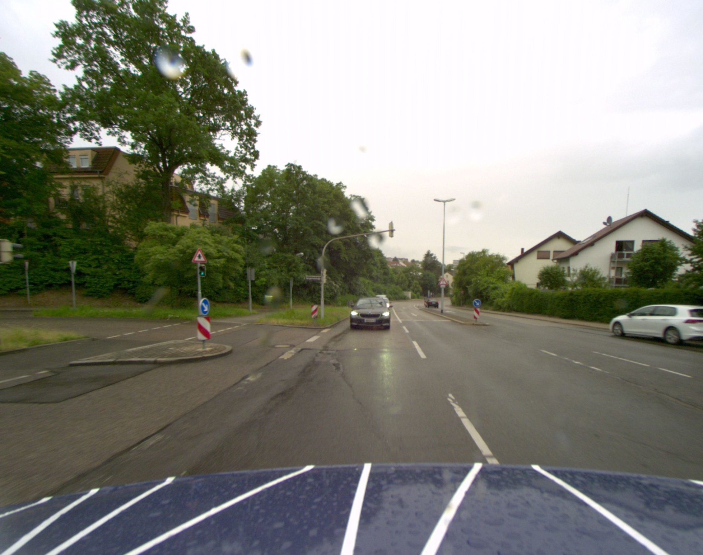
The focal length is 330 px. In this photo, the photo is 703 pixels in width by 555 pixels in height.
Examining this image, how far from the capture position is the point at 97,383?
20.8 feet

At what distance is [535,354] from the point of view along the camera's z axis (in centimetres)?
854

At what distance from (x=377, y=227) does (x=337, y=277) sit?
14.1 meters

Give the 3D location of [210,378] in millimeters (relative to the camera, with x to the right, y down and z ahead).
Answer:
(-2905, 2098, 6800)

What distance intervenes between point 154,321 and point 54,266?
509 inches

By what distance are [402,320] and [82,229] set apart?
100ft

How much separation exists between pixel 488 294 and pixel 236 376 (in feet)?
146

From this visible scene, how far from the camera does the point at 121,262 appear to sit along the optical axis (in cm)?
2668

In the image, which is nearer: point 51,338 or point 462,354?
point 462,354

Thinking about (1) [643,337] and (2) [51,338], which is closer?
(2) [51,338]

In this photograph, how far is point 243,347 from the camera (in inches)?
407

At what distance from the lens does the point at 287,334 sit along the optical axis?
44.0 ft

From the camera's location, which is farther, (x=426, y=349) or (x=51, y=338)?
(x=51, y=338)

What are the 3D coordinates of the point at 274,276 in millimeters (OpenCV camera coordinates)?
(-7716, -65, 33563)

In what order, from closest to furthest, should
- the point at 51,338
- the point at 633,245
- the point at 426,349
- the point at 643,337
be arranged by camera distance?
the point at 426,349
the point at 51,338
the point at 643,337
the point at 633,245

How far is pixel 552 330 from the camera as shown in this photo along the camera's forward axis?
52.9 ft

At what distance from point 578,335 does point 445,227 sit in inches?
691

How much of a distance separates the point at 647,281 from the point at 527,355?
99.5 feet

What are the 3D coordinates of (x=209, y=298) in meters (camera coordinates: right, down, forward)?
(-12.62, 1.98, 29.91)

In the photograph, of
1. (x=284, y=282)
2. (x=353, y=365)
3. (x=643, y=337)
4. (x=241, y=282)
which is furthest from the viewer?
(x=284, y=282)

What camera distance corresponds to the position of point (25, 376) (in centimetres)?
688

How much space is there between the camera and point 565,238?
52343 millimetres

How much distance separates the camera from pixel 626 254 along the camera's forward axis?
36570 millimetres
